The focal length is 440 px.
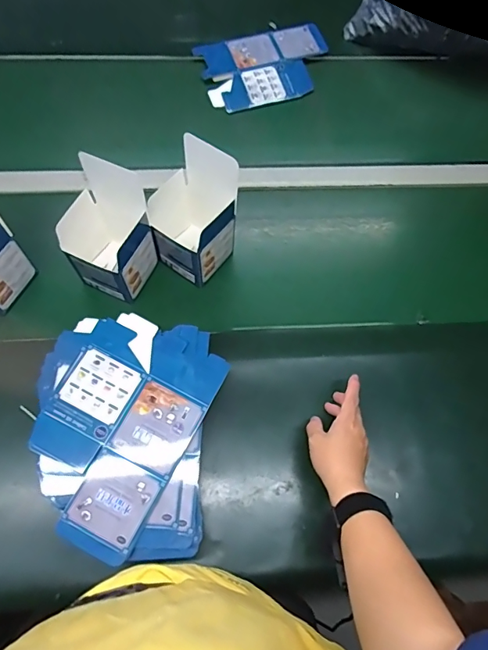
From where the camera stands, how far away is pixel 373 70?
0.81 metres

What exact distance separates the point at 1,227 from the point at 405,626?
0.57 m

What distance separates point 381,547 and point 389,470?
192mm

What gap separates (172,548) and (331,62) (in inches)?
31.40

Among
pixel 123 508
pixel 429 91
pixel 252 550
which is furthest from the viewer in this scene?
pixel 429 91

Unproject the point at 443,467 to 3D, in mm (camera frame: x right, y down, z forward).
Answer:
(258, 185, 571)

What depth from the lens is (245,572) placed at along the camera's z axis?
0.50 metres

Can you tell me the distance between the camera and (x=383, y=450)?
22.54 inches

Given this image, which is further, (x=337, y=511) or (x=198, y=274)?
(x=198, y=274)

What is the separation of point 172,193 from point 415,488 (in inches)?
19.38

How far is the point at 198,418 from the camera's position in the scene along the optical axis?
0.50m

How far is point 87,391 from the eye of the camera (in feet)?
1.64

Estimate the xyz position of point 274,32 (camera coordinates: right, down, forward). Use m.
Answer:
(0.056, -0.527, 0.794)

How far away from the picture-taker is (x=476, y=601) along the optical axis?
44.04 inches

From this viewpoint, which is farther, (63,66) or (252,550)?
(63,66)

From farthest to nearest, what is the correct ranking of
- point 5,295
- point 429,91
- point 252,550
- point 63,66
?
1. point 429,91
2. point 63,66
3. point 5,295
4. point 252,550

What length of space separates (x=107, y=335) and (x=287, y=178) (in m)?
0.39

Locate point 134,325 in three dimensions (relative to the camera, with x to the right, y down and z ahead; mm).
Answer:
(-131, 0, 528)

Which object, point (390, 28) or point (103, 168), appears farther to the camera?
point (390, 28)

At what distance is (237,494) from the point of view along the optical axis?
0.54 m

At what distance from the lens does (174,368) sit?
51.3 cm

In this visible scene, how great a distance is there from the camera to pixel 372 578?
371mm

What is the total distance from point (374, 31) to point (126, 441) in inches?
31.38
